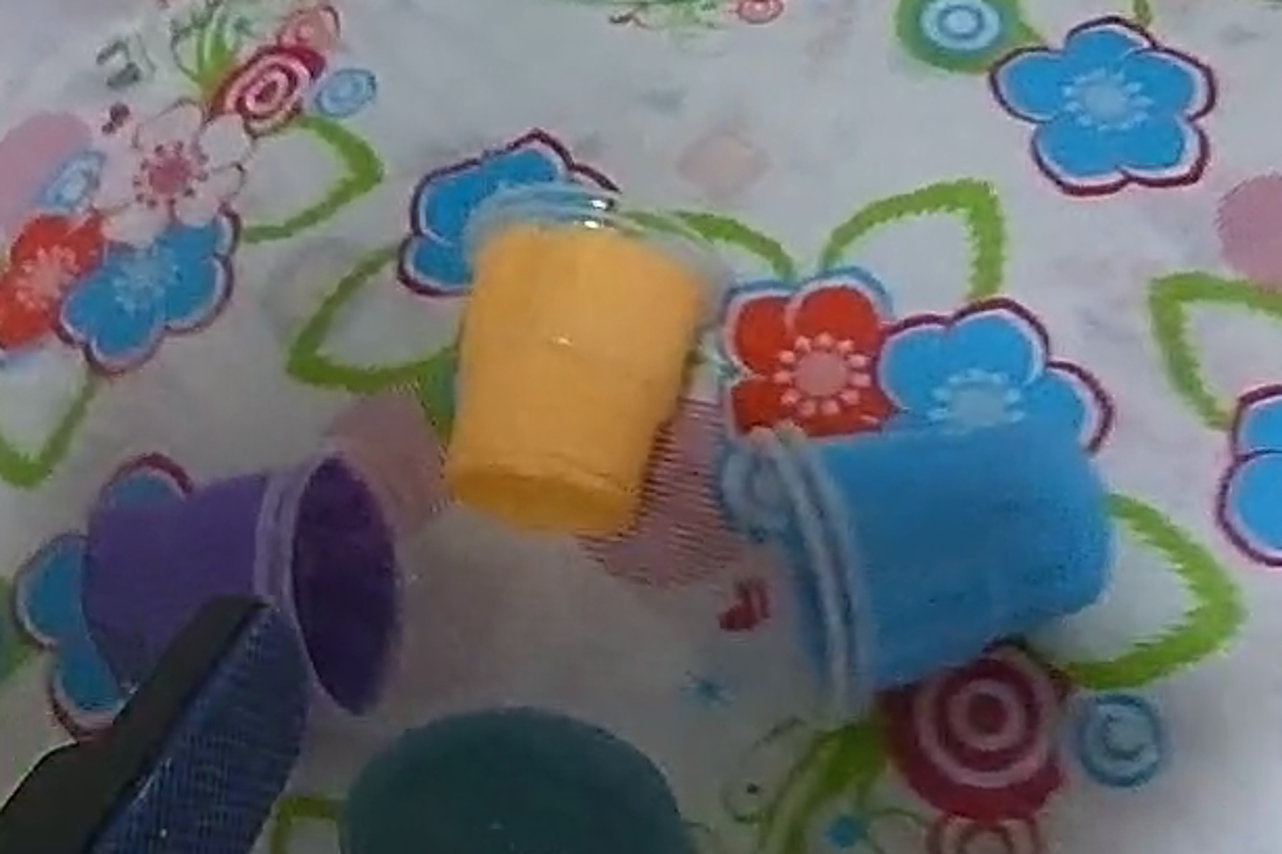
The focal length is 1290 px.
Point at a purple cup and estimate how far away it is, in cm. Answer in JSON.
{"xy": [136, 573], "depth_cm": 29.7}
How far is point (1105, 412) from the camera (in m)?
0.384
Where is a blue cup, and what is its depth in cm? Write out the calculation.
Pixel: (936, 543)
Edge pixels: (928, 427), (970, 659)
Size in the image = √((970 - 928)² + (659 - 427)²) = 236 px
Actual size ≈ 5.8 cm
Depth = focal length × actual size / size in the image = 1290 × 5.8 / 236 = 31.7 cm
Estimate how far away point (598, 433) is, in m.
0.333
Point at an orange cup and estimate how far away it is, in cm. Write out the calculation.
Pixel: (577, 345)
Edge pixels: (461, 334), (674, 407)
Size in the image = √((674 - 461)² + (407 - 334)²) = 225 px
Actual size ≈ 6.3 cm
Depth = focal length × actual size / size in the image = 1290 × 6.3 / 225 = 36.1 cm
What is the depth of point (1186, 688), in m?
0.326
